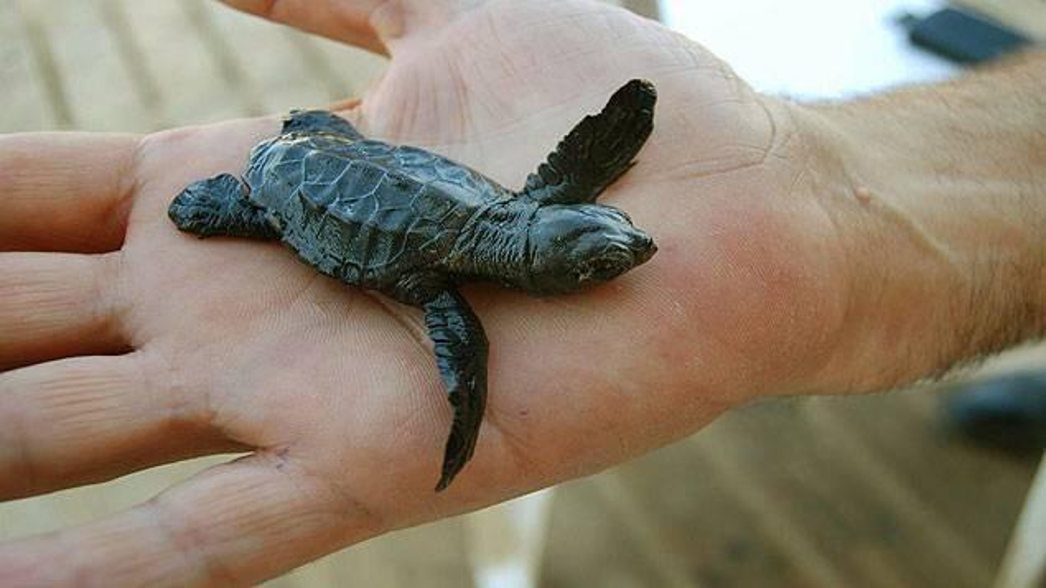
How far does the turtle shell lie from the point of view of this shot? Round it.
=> The distance between the lens and the turtle shell is 24 centimeters.
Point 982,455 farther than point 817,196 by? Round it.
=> Relative to point 817,196, point 982,455 is further back by 11 centimeters.
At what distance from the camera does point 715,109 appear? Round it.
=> The distance between the camera and point 715,109 comes out to 25 centimeters.
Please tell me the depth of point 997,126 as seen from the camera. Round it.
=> The scene depth at point 997,126 is 27 centimeters.
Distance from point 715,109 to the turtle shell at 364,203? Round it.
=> The estimated distance from point 715,109 to the turtle shell at 364,203 is 6 centimeters.
